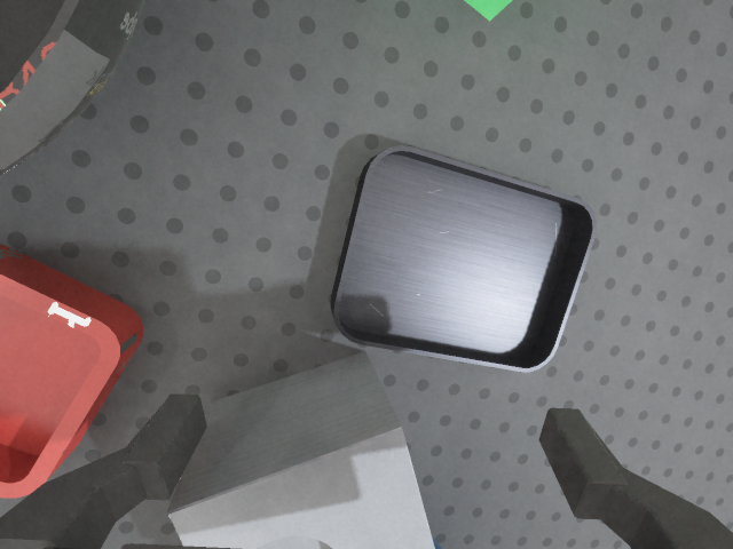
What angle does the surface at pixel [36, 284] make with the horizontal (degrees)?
89
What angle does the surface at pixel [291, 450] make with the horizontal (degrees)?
90
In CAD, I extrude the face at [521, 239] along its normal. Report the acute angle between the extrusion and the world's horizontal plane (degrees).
90
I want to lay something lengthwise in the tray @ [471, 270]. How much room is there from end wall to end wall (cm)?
10.0
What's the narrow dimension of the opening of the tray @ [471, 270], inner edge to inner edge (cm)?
7.5
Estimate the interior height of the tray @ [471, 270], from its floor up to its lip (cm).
1.2
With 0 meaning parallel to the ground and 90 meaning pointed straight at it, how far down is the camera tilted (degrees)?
74
